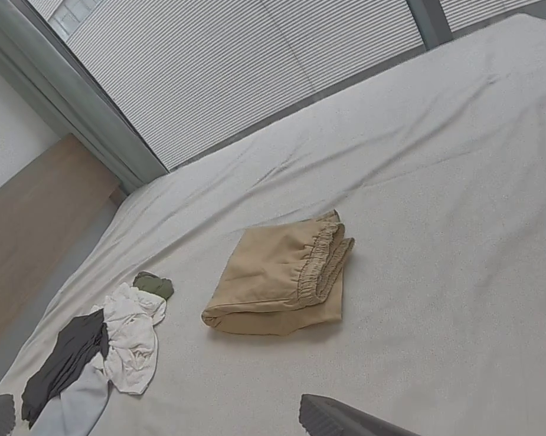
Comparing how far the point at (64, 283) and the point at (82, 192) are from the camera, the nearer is the point at (64, 283).
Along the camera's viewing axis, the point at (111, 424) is 42.5cm out.
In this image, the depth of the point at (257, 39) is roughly 120.7cm.
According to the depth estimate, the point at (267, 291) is 45.9cm from the camera.
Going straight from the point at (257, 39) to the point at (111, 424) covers 137.9cm.
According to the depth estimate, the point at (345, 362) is 38.8cm from the camera.
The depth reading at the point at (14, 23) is 92.0cm.
